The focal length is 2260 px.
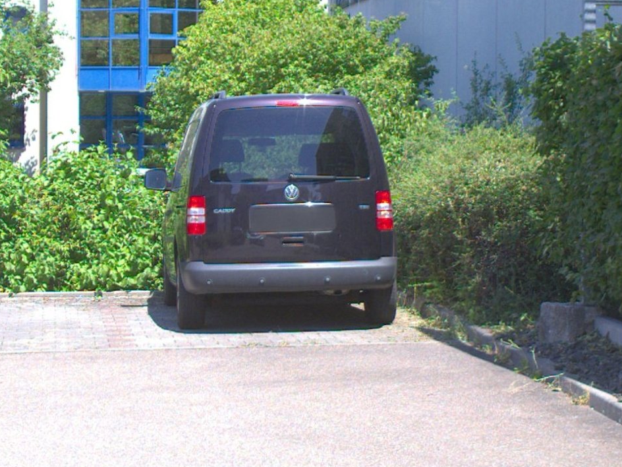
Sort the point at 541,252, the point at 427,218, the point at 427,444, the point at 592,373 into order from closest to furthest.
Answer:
the point at 427,444
the point at 592,373
the point at 541,252
the point at 427,218

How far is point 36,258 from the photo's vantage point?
847 inches

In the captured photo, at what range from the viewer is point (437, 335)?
1716 cm

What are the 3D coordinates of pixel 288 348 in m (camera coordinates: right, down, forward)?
(-0.16, 0.83, 16.30)

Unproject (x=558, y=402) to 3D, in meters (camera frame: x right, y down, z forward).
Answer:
(1.45, 0.98, 13.35)

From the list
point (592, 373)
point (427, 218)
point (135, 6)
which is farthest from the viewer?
point (135, 6)

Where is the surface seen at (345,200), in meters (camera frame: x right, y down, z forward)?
(0.26, -0.25, 17.36)

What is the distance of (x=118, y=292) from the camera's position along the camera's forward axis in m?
21.3

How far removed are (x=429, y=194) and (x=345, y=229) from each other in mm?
3299

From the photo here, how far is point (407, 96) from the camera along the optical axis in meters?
23.4

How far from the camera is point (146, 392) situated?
13947mm

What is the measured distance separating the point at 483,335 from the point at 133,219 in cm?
584

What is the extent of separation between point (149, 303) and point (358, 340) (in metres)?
4.42

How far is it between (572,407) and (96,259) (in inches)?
380

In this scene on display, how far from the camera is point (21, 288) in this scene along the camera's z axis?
21492 millimetres

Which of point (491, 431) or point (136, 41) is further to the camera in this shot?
point (136, 41)

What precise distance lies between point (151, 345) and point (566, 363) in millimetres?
3580

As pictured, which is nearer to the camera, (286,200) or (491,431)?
(491,431)

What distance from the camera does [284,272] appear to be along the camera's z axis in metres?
17.2

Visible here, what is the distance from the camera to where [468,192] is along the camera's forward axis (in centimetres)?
1815

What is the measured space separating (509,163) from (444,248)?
7.17 feet

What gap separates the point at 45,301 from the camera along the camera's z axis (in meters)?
21.0

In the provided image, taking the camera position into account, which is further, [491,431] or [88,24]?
[88,24]
